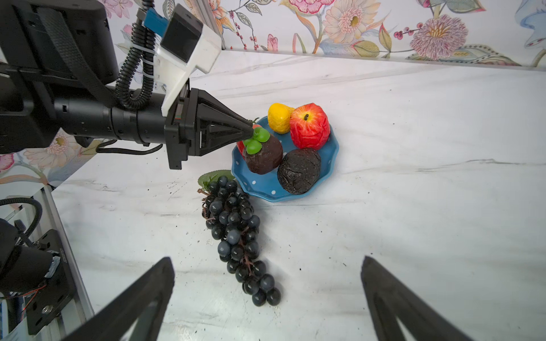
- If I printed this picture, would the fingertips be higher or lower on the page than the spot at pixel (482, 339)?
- The fingertips are higher in the picture.
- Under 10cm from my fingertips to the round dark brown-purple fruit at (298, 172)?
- No.
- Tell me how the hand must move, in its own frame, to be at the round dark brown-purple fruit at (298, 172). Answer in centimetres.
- It's 4.3cm right, 4.2cm down and 17.3cm forward in the gripper's frame.
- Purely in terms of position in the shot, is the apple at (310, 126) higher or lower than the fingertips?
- The apple at (310, 126) is higher in the shot.
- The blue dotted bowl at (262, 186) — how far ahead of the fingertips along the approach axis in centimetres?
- Close to 22.1cm.
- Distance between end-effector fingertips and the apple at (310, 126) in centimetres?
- About 24.1cm.
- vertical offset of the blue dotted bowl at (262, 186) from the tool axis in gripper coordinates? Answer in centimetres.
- In gripper coordinates, the vertical correction needed to align with the blue dotted bowl at (262, 186) is 9.5cm down.
